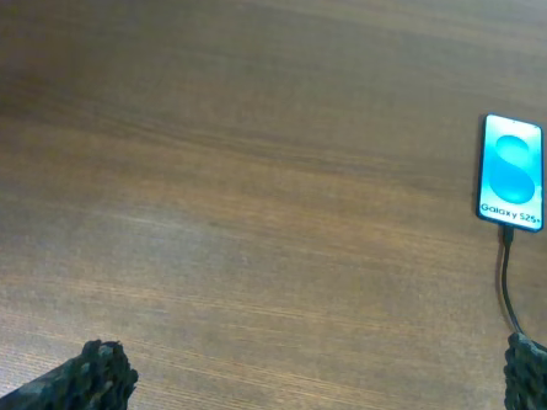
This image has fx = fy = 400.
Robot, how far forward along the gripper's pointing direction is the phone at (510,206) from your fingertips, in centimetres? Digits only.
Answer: 34.8
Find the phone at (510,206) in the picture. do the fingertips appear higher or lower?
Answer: lower
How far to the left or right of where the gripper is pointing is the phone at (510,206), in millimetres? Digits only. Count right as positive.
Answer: +217
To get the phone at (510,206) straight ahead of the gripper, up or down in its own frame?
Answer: down
